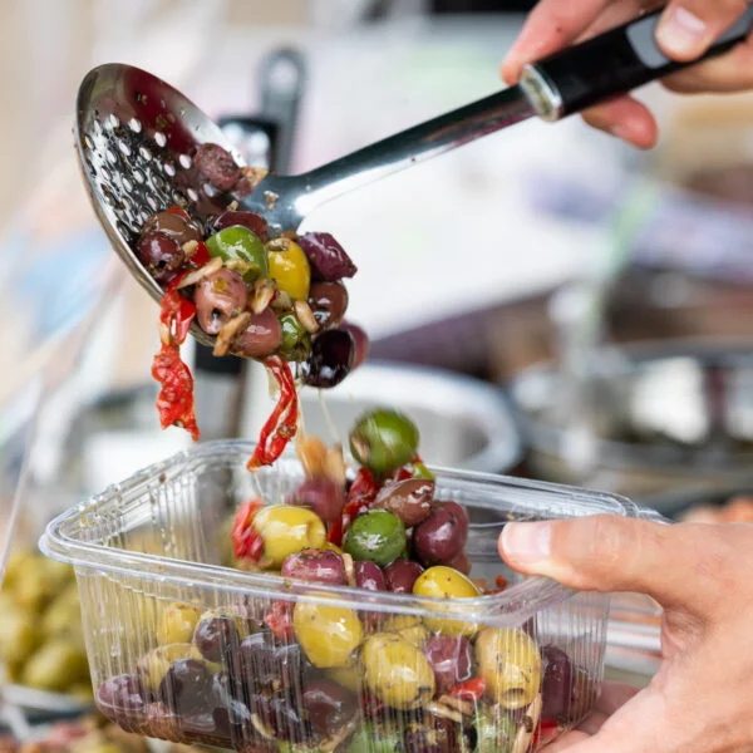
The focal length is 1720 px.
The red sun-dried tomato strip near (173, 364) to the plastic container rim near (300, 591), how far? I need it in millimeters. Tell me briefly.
I get 75 millimetres.
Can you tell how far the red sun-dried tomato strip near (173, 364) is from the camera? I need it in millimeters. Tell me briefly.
Looks like 471 millimetres.
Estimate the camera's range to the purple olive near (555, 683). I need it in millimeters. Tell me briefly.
467 millimetres or so.
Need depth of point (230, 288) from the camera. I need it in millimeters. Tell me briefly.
I'd say 458 millimetres.
